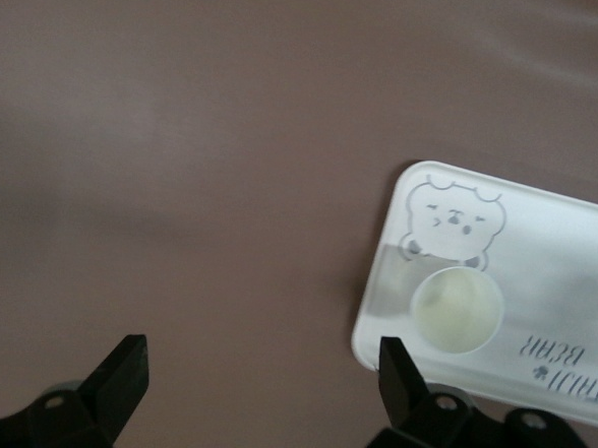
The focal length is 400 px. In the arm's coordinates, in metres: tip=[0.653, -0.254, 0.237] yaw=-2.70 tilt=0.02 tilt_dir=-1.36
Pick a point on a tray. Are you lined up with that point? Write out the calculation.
Tray: at (539, 242)
Spot straight below the gripper: (277, 253)
Error right in the picture ≈ 0.269 m
Error up in the picture ≈ 0.008 m
Picture right, in the arm's axes = (cos(yaw), sin(yaw)) = (cos(-2.70), sin(-2.70)) = (-0.904, -0.427)
Picture up, in the arm's axes = (-sin(yaw), cos(yaw)) = (0.427, -0.904)
Move = error right × picture right + error up × picture up = 0.269 × (-0.904, -0.427) + 0.008 × (0.427, -0.904) = (-0.240, -0.122) m
Target = tip + move = (0.653, -0.254) + (-0.240, -0.122) = (0.413, -0.376) m
Length of the move = √((-0.240)² + (-0.122)²) = 0.269 m
Lined up (within 0.02 m)? 0.269 ≥ 0.02, so no
